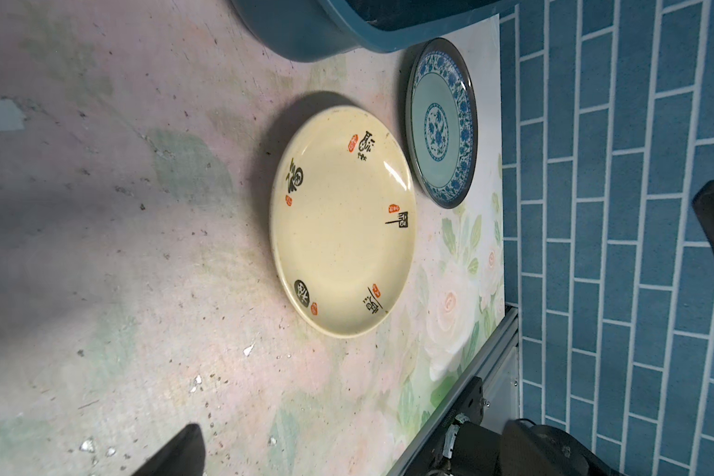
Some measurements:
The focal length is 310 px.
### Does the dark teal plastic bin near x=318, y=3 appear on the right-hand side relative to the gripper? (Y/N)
N

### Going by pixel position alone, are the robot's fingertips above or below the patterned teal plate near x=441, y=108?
below

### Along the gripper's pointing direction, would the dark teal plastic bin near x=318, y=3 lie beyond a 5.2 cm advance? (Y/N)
Y

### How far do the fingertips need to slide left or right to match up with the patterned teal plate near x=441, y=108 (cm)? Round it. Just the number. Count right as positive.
10

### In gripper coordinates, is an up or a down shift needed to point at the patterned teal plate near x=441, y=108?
up

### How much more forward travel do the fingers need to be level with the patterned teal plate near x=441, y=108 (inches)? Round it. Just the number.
12

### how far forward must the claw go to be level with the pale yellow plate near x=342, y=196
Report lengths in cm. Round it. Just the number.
16

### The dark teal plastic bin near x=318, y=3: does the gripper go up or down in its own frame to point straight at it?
up

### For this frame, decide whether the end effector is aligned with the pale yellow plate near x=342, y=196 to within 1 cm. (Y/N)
N

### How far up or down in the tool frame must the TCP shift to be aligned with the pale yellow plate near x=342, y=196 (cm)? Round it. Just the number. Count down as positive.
-2

